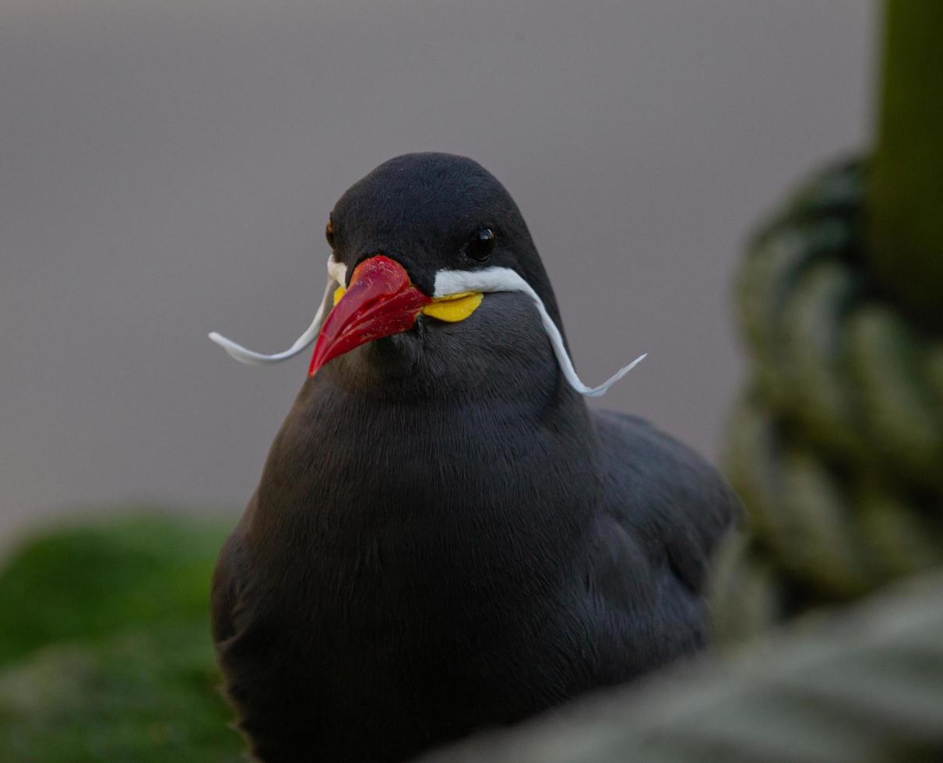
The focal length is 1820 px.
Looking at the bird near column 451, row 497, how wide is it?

11.0 cm

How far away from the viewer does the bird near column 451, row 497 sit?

33.6 cm

